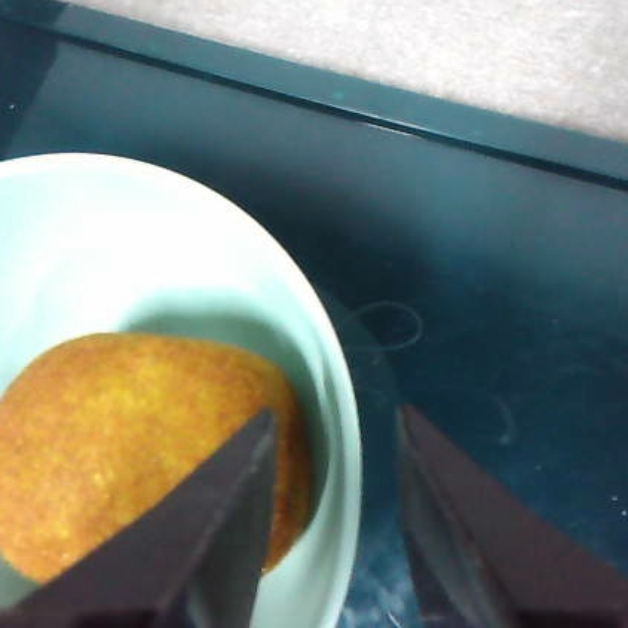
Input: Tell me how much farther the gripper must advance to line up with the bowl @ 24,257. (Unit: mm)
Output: The bowl @ 24,257 is 39 mm ahead.
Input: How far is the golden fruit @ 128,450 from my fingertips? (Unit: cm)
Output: Close to 3.7 cm.
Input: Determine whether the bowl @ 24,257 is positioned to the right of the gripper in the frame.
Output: No.
